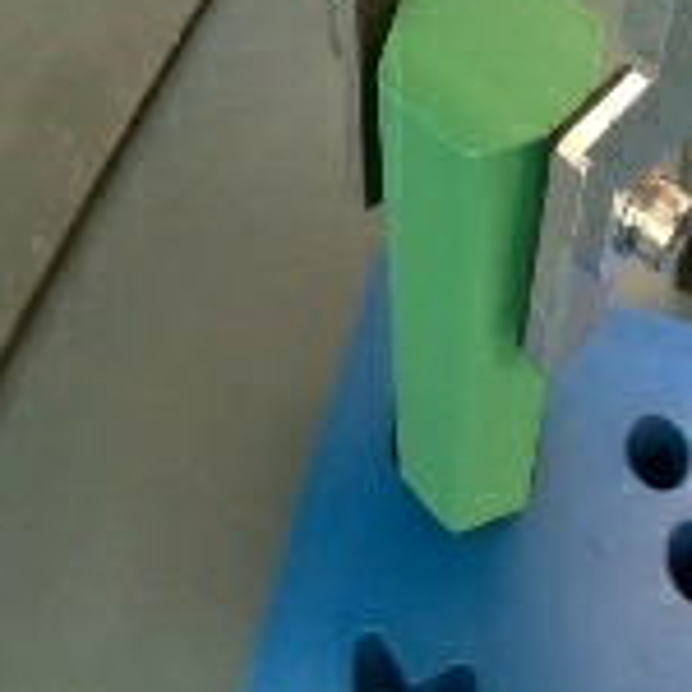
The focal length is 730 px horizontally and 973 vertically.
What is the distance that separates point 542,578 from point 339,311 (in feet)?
0.440

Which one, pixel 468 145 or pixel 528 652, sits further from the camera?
pixel 528 652

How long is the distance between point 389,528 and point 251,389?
0.101 meters

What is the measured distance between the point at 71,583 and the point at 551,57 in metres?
0.208

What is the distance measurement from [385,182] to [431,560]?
0.085m

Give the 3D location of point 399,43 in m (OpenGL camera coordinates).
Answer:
(0.010, 0.040, -0.128)

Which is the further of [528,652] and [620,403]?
[620,403]

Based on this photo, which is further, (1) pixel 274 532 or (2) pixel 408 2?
(1) pixel 274 532

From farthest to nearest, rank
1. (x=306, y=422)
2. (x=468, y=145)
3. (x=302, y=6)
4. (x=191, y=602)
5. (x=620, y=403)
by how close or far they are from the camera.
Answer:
(x=302, y=6) > (x=306, y=422) > (x=191, y=602) > (x=620, y=403) > (x=468, y=145)

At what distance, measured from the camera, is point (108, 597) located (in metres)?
0.250

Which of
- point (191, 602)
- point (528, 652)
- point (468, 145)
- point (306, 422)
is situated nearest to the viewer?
point (468, 145)

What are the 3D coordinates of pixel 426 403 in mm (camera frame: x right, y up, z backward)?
(19, -10, -166)

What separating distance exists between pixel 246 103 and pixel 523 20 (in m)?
0.245

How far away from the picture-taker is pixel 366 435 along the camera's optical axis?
0.211 metres

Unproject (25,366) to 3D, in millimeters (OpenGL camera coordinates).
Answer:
(-125, -7, -298)

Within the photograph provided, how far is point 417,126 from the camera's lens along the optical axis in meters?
0.122

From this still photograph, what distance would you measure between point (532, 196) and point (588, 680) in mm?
100

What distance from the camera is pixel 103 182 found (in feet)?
1.119

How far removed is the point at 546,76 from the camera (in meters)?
0.120

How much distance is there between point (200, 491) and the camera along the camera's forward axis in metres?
0.264

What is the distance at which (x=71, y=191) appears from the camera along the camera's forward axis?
12.82 inches

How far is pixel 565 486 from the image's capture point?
196 millimetres

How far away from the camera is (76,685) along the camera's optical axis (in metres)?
0.237
